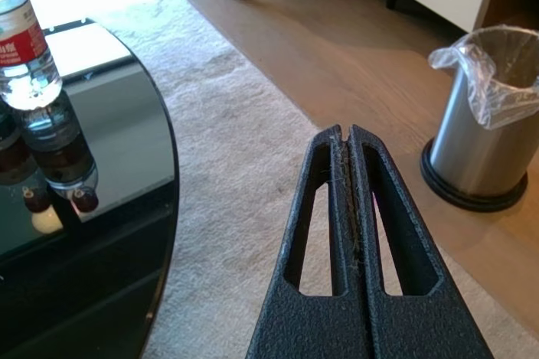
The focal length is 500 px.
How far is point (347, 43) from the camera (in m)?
1.460
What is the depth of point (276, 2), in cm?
160.4
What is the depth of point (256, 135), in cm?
116.9
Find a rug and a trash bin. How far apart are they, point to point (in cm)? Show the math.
Rug: pixel (245, 132), depth ≈ 117.6 cm
Trash bin: pixel (517, 69), depth ≈ 97.7 cm
Difference in the image plane ≈ 56.6 cm
Depth difference = 117.6 − 97.7 = 19.9 cm
Distance = √(difference in the image plane² + depth difference²) = √(56.6² + 19.9²) = 60.0 cm
